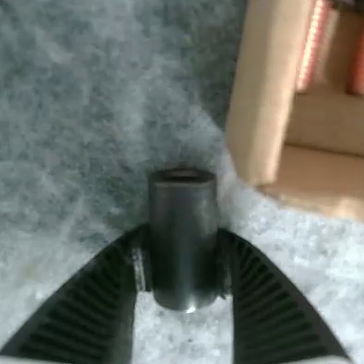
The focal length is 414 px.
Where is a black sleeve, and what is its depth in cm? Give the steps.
Position in the image: (184, 217)
Edge pixels: (168, 170), (187, 312)
Apparent span = √((187 − 168)² + (312 − 170)²) = 143 px
True span ≈ 3.5 cm
Distance = focal length × true span ÷ apparent span = 414 × 3.5 ÷ 143 = 10.1 cm
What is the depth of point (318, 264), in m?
0.104
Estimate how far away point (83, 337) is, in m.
0.084
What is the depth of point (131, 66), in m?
0.092
